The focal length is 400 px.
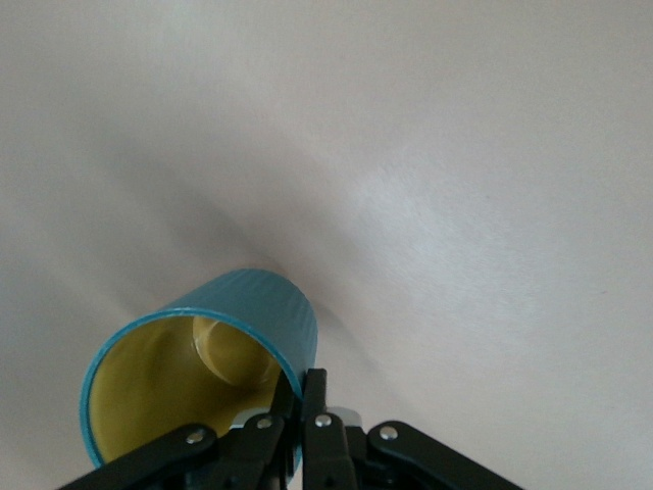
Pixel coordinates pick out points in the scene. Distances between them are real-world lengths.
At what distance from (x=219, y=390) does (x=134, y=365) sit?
0.058 meters

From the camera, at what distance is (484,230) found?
0.256m

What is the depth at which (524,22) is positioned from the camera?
0.245 m

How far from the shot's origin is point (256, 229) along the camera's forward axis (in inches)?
10.40

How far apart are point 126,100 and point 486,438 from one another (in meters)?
0.334

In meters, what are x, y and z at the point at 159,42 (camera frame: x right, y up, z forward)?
(-0.112, 0.135, 0.258)

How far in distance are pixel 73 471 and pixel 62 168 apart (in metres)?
0.217

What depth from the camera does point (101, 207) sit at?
0.268 metres

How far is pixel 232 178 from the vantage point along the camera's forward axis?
10.33 inches

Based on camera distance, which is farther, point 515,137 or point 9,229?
point 9,229

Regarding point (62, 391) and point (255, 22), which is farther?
point (62, 391)

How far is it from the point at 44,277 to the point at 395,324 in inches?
9.69

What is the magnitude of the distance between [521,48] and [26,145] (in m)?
0.334

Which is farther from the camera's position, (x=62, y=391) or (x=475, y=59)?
(x=62, y=391)

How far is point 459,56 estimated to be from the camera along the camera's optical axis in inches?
9.79

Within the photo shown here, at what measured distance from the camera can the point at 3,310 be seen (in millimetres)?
278

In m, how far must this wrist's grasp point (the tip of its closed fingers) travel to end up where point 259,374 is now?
0.068

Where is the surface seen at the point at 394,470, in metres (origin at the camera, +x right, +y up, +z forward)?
(0.017, -0.058, 0.102)

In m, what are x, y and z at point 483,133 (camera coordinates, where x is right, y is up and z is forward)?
(0.099, 0.073, 0.252)

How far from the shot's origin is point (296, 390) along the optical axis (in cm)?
13.8

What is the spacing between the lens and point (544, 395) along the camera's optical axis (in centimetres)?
26.3

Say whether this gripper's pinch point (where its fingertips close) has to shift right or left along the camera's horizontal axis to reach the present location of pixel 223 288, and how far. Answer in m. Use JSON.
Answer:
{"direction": "left", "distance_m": 0.037}

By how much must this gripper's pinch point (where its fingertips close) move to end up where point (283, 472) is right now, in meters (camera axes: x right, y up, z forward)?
(-0.003, -0.009, -0.043)

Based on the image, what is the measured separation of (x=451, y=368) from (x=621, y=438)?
0.123m

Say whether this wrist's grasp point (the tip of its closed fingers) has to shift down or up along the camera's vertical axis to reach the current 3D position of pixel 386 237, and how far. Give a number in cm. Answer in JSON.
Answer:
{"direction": "up", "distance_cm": 6.6}
